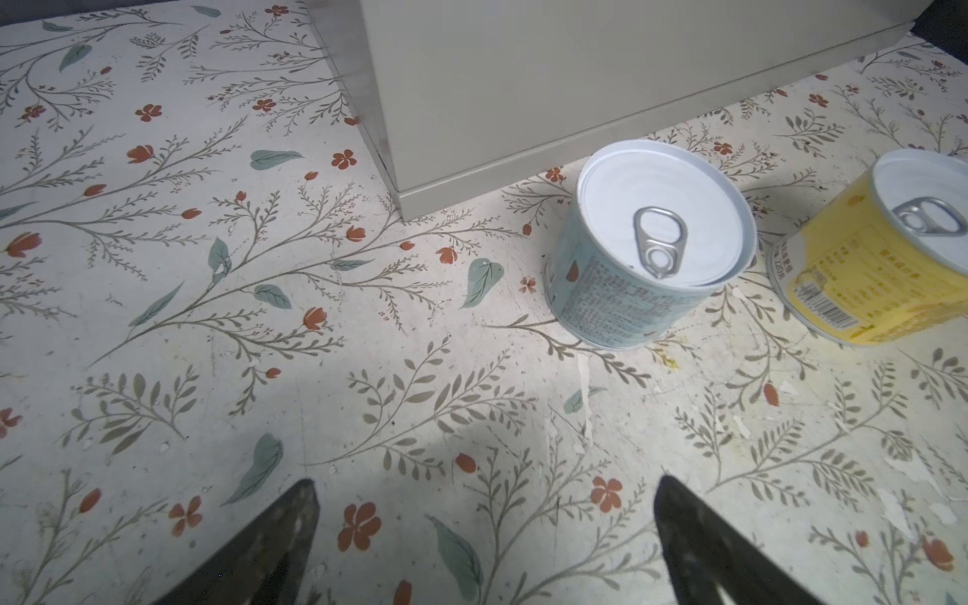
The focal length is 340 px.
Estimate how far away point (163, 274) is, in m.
0.181
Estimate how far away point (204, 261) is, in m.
0.186
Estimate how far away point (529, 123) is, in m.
0.195
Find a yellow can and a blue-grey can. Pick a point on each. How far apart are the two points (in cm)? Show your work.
Yellow can: at (868, 274), depth: about 16.0 cm
Blue-grey can: at (657, 240), depth: about 13.6 cm
Gap in the image plane: about 11.3 cm
Depth gap = 16.0 - 13.6 = 2.4 cm
Distance = sqrt(gap in the image plane^2 + depth gap^2) = sqrt(11.3^2 + 2.4^2) = 11.6 cm
